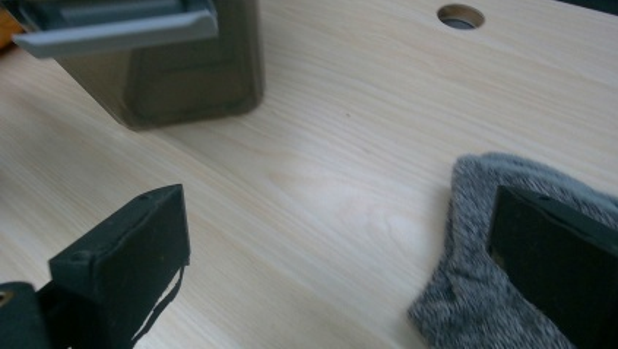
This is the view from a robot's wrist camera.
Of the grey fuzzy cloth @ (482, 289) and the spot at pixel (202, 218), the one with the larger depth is the spot at pixel (202, 218).
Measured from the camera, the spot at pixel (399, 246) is 8.0 inches away.
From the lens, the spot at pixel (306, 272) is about 7.7 inches away.
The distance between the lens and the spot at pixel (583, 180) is 8.9 inches.
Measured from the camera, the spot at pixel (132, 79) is 8.3 inches away.
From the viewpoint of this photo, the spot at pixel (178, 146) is 9.9 inches away.
